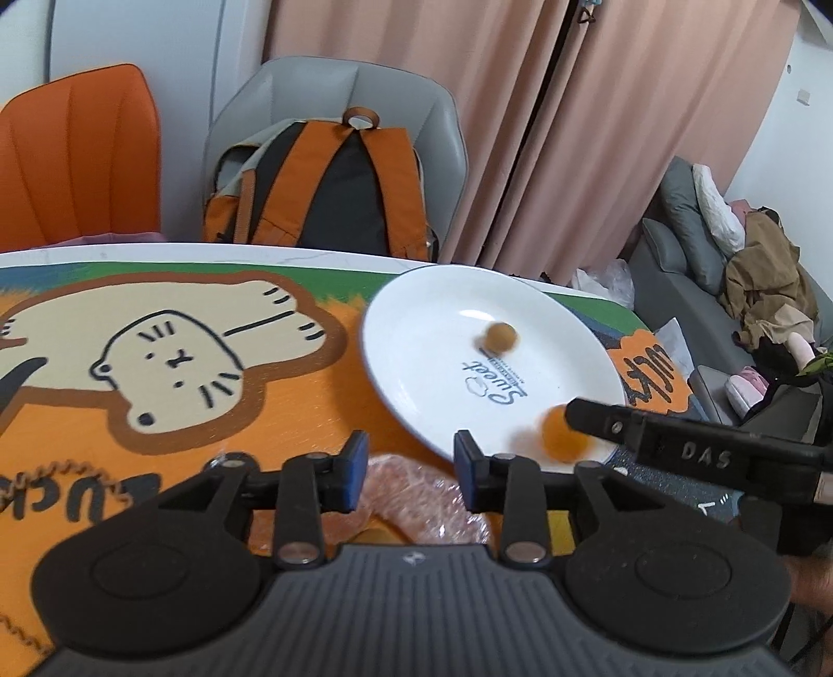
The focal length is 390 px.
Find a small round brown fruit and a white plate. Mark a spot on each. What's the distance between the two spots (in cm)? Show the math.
Small round brown fruit: at (501, 337), depth ≈ 30.9 cm
White plate: at (426, 321), depth ≈ 30.4 cm
Difference in the image plane ≈ 6.2 cm
Depth difference = 30.9 − 30.4 = 0.5 cm
Distance = √(difference in the image plane² + depth difference²) = √(6.2² + 0.5²) = 6.2 cm
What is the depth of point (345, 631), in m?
0.04
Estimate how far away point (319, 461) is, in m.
0.10
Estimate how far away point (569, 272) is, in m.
1.86
